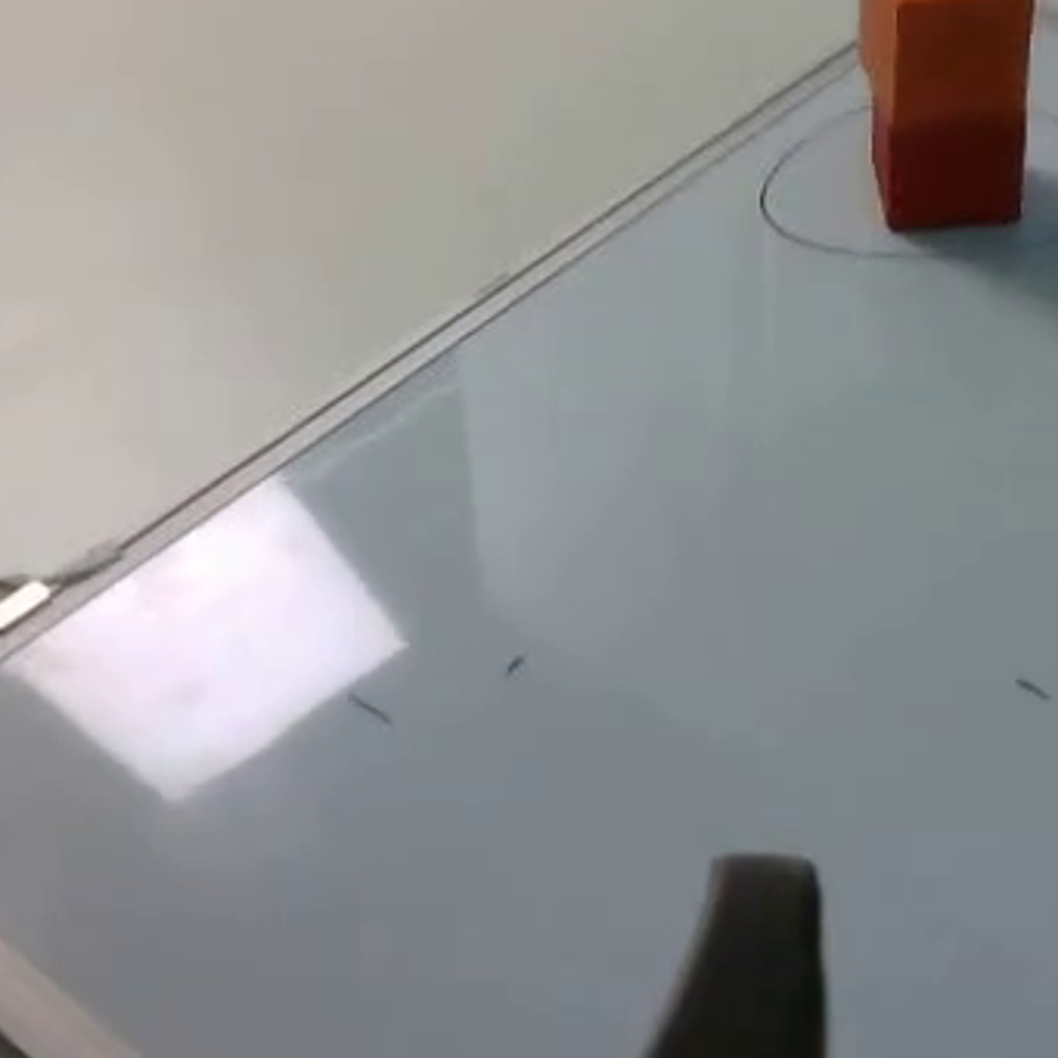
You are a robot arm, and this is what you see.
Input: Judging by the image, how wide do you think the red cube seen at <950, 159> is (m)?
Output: 0.053 m, roughly.
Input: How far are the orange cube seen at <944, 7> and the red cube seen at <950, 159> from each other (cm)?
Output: I get 6.2 cm.
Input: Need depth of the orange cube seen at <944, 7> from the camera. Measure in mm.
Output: That's 642 mm.
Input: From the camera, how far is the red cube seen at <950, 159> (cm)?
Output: Depth: 68.5 cm.
